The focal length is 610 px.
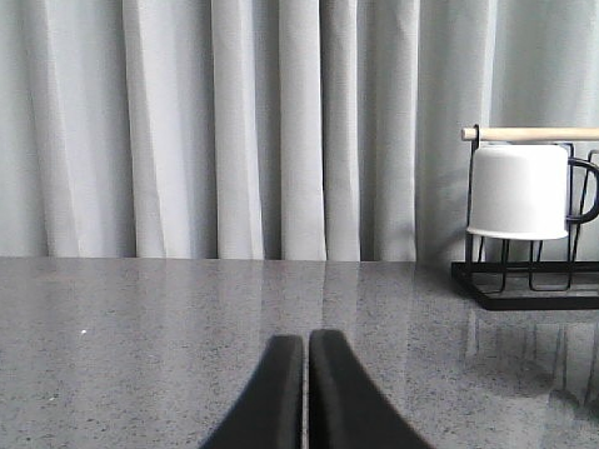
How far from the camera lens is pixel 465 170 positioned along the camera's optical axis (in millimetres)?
777

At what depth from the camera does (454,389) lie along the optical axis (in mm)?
444

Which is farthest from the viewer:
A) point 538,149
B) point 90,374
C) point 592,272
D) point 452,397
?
point 592,272

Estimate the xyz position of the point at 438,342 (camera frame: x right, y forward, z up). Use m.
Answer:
(0.121, 0.531, -0.102)

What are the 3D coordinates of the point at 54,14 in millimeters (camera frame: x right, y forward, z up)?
(-298, 761, 256)

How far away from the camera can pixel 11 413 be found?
419 mm

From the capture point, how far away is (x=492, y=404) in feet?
1.39

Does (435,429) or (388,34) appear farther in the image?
(388,34)

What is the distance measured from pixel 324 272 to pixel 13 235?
0.43m

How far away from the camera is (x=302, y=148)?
2.527 ft

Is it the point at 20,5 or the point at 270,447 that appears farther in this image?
the point at 20,5

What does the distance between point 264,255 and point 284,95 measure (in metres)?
0.21

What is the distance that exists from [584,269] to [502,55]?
0.29m

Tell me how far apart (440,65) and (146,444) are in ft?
1.91

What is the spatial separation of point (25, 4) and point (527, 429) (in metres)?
0.72

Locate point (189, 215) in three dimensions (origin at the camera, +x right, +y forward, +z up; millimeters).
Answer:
(-146, 818, 12)

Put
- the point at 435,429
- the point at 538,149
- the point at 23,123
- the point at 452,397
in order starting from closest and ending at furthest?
the point at 435,429 < the point at 452,397 < the point at 538,149 < the point at 23,123

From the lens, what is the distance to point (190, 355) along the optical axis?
505 millimetres

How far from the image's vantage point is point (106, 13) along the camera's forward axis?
778 mm

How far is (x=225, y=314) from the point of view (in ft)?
1.96

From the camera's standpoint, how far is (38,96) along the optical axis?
77.8 cm

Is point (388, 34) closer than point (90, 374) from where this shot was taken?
No

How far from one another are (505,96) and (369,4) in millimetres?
213
